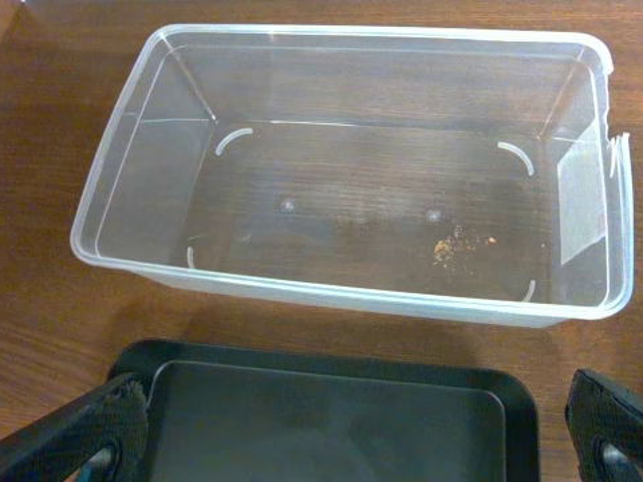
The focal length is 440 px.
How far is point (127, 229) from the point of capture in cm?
31.4

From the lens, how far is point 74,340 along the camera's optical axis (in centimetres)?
35.8

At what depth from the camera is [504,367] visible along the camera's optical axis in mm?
288

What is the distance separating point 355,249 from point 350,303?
81mm

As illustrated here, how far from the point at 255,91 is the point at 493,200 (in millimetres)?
217

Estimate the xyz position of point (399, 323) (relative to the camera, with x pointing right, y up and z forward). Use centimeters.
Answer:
(5.8, -6.0, 31.3)

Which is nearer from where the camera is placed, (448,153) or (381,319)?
(381,319)

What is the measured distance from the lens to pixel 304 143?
1.269 feet

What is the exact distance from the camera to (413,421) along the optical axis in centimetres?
28.5

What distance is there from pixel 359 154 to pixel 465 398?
0.210 metres

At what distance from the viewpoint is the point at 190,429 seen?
31.2 centimetres

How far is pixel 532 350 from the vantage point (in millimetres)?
289

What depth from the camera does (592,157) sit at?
25.2 centimetres

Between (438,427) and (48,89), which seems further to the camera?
(48,89)

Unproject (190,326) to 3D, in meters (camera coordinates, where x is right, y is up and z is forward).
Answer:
(-0.099, -0.065, 0.344)

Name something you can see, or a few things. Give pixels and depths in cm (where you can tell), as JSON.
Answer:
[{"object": "shallow black tray", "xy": [334, 415], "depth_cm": 29.7}, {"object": "clear tub", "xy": [133, 161]}]

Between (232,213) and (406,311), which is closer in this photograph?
(406,311)

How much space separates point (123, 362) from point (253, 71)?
0.233m
